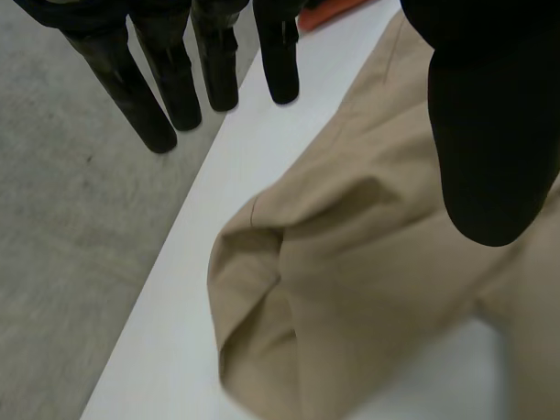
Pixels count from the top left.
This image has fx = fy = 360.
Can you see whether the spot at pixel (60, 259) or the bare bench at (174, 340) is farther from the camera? the spot at pixel (60, 259)
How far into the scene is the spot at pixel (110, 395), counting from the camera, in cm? 47.8 cm
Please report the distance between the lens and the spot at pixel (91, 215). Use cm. 55.7 cm
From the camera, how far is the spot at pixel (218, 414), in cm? 33.4 cm
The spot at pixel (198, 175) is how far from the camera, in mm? 679 mm
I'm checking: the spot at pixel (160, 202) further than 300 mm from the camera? yes
